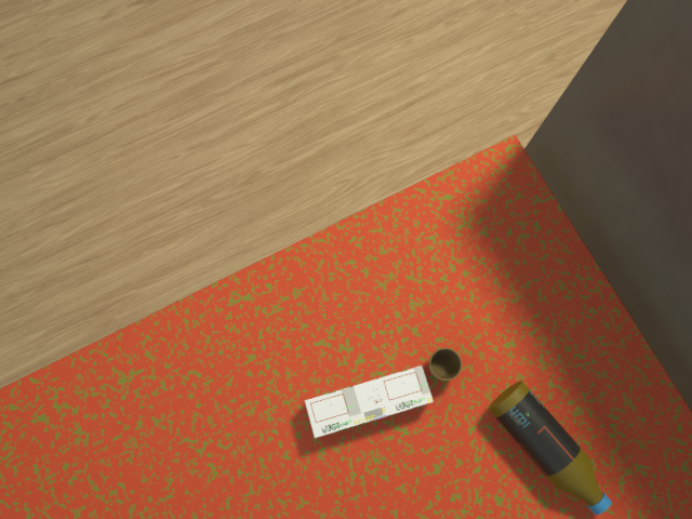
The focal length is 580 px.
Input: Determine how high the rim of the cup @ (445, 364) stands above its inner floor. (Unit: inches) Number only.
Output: 1.4
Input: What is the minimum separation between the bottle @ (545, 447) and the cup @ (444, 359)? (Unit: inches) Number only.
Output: 2.6
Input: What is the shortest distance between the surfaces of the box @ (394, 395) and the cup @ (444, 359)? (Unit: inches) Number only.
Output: 0.4
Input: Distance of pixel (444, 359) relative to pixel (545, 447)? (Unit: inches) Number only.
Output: 7.4
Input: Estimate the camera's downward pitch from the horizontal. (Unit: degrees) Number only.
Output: 76
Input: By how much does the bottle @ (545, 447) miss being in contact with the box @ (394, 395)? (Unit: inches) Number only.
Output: 3.3
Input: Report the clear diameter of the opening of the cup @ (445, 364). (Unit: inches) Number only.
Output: 1.7
